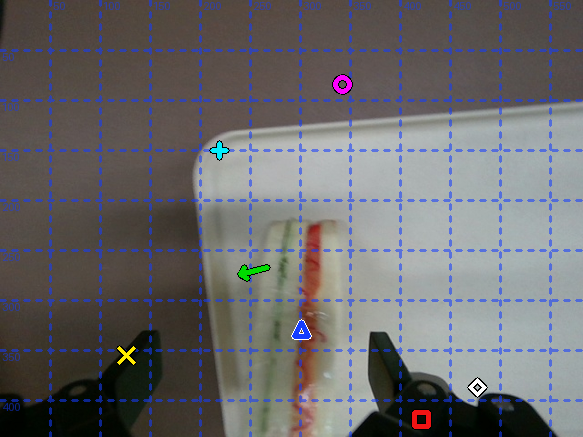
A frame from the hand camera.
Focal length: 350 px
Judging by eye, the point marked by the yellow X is 12.6 centimetres from the camera.
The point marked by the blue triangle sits 21.2 centimetres from the camera.
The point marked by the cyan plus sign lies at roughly 25.6 centimetres from the camera.
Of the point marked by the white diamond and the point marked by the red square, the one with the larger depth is the point marked by the white diamond.
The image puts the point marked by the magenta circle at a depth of 24.9 centimetres.
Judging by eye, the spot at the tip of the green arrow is 27.4 centimetres from the camera.
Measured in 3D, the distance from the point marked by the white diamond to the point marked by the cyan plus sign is 26.9 centimetres.
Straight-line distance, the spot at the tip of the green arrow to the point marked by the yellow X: 15.0 centimetres.
